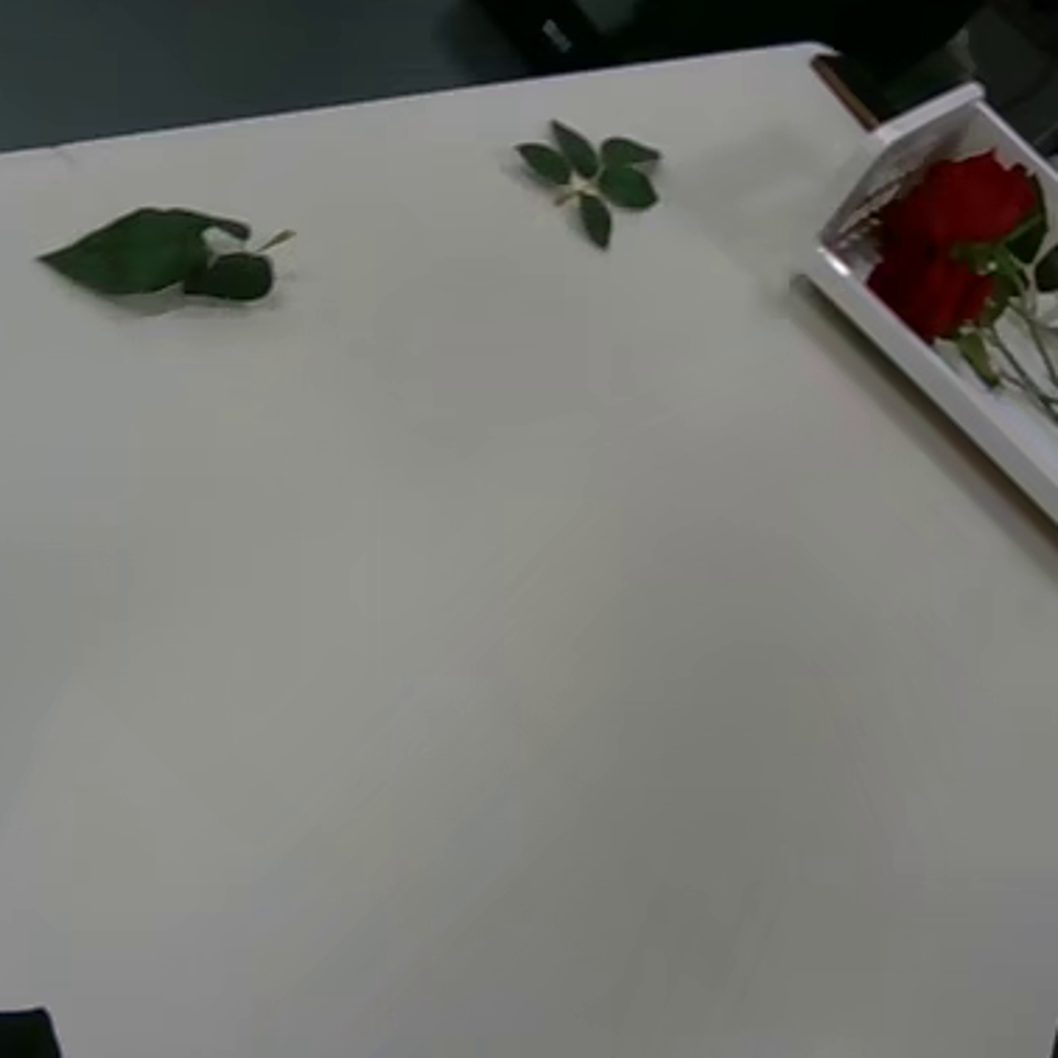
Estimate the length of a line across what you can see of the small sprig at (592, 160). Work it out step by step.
True size ≈ 8.9 cm
Edges: (557, 121), (637, 211)
Apparent size = √((637 − 557)² + (211 − 121)²) = 120 px
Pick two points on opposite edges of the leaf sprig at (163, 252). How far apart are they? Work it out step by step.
True size ≈ 9.3 cm
Edges: (63, 248), (267, 257)
Apparent size = √((267 − 63)² + (257 − 248)²) = 204 px
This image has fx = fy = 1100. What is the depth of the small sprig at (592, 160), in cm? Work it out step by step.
Depth = focal length × true size ÷ apparent size = 1100 × 8.9 ÷ 120 = 81.6 cm
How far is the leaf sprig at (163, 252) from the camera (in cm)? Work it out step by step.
Depth = focal length × true size ÷ apparent size = 1100 × 9.3 ÷ 204 = 50.1 cm
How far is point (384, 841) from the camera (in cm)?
42.8
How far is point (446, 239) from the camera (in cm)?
66.1
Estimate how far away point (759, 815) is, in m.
0.525
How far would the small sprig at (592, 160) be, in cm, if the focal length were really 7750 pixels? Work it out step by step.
Depth = focal length × true size ÷ apparent size = 7750 × 8.9 ÷ 120 = 574.8 cm
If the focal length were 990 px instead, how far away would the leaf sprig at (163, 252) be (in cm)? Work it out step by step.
Depth = focal length × true size ÷ apparent size = 990 × 9.3 ÷ 204 = 45.1 cm
